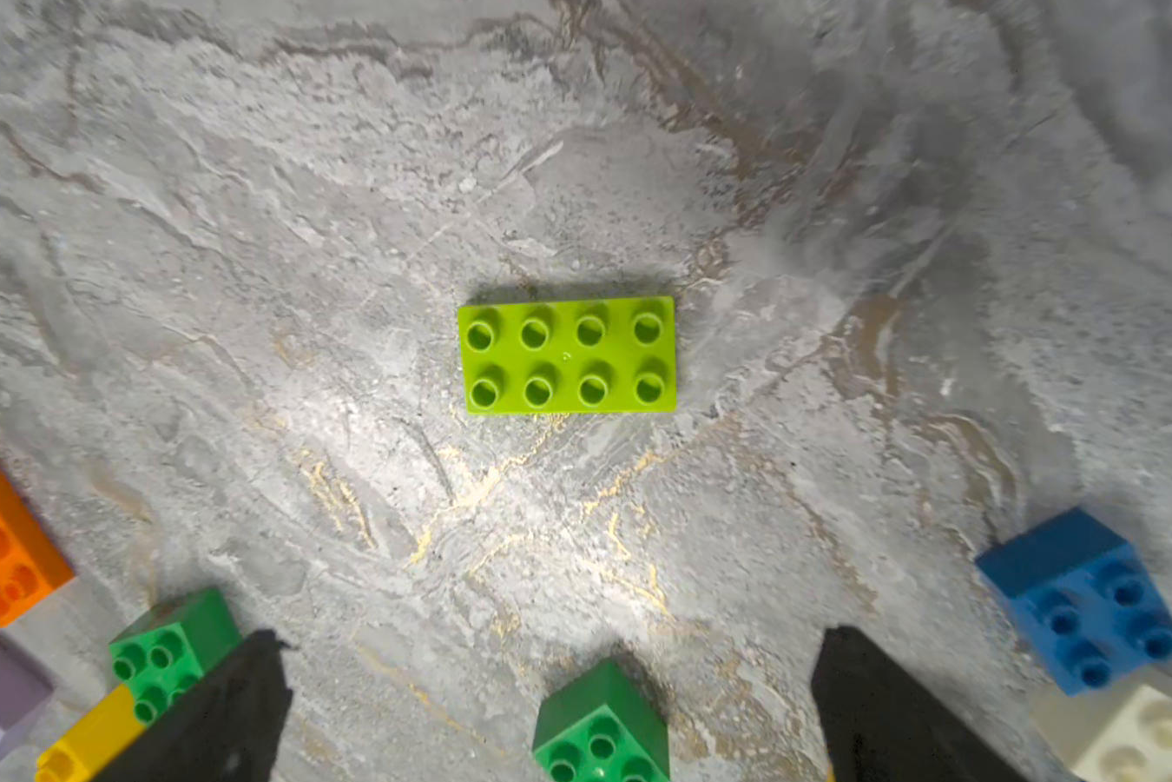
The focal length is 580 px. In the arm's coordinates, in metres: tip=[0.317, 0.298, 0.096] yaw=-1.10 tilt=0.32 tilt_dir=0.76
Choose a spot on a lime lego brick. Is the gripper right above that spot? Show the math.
Lime lego brick: pixel (581, 355)
Going straight down, the gripper lands at: (590, 455)
Error right in the picture ≈ -0.003 m
Error up in the picture ≈ 0.032 m
Picture right, in the arm's axes = (cos(yaw), sin(yaw)) = (cos(-1.10), sin(-1.10)) = (0.454, -0.891)
Picture up, in the arm's axes = (-sin(yaw), cos(yaw)) = (0.891, 0.454)
Move = error right · picture right + error up · picture up = -0.003 · (0.454, -0.891) + 0.032 · (0.891, 0.454) = (0.027, 0.017) m
New position = tip + move = (0.317, 0.298) + (0.027, 0.017) = (0.344, 0.315) m
Length of the move = √(0.027² + 0.017²) = 0.032 m
Lined up (within 0.02 m)? 0.032 ≥ 0.02, so no
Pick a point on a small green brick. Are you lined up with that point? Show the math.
Small green brick: pixel (598, 739)
Going straight down, the gripper lands at: (590, 455)
Error right in the picture ≈ 0.004 m
Error up in the picture ≈ -0.081 m
Picture right, in the arm's axes = (cos(yaw), sin(yaw)) = (cos(-1.10), sin(-1.10)) = (0.454, -0.891)
Picture up, in the arm's axes = (-sin(yaw), cos(yaw)) = (0.891, 0.454)
Move = error right · picture right + error up · picture up = 0.004 · (0.454, -0.891) + (-0.081) · (0.891, 0.454) = (-0.070, -0.040) m
New position = tip + move = (0.317, 0.298) + (-0.070, -0.040) = (0.247, 0.258) m
Length of the move = √((-0.070)² + (-0.040)²) = 0.081 m
Lined up (within 0.02 m)? 0.081 ≥ 0.02, so no
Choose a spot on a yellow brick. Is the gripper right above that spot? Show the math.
Yellow brick: pixel (107, 728)
Going straight down, the gripper lands at: (590, 455)
Error right in the picture ≈ -0.167 m
Error up in the picture ≈ -0.095 m
Picture right, in the arm's axes = (cos(yaw), sin(yaw)) = (cos(-1.10), sin(-1.10)) = (0.454, -0.891)
Picture up, in the arm's axes = (-sin(yaw), cos(yaw)) = (0.891, 0.454)
Move = error right · picture right + error up · picture up = -0.167 · (0.454, -0.891) + (-0.095) · (0.891, 0.454) = (-0.160, 0.106) m
New position = tip + move = (0.317, 0.298) + (-0.160, 0.106) = (0.157, 0.404) m
Length of the move = √((-0.160)² + 0.106²) = 0.192 m
Lined up (within 0.02 m)? 0.192 ≥ 0.02, so no
